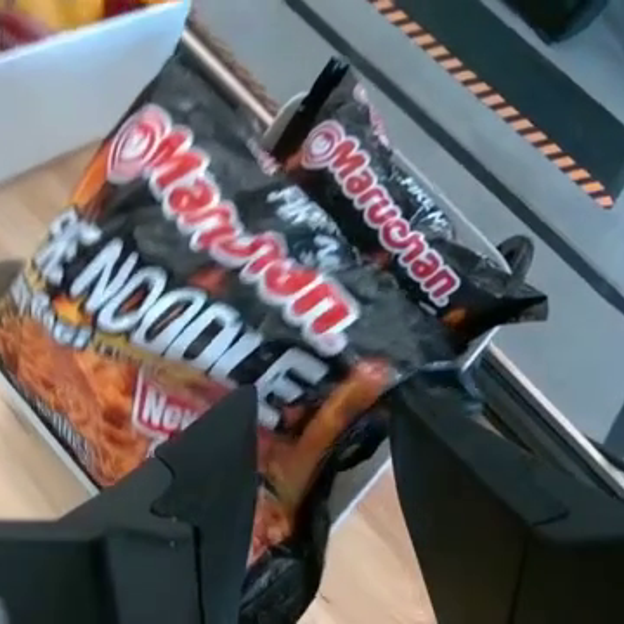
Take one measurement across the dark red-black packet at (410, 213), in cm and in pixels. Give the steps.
Physical size ≈ 13.5 cm
Edges: (299, 105), (519, 319)
Apparent size = √((519 - 299)² + (319 - 105)²) = 307 px
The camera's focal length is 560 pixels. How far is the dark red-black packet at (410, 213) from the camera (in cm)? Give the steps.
Depth = focal length · physical size / apparent size = 560 · 13.5 / 307 = 24.6 cm
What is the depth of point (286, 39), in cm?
171.5
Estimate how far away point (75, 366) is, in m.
0.153
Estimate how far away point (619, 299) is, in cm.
171.3
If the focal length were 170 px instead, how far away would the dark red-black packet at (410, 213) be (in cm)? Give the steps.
Depth = focal length · physical size / apparent size = 170 · 13.5 / 307 = 7.5 cm
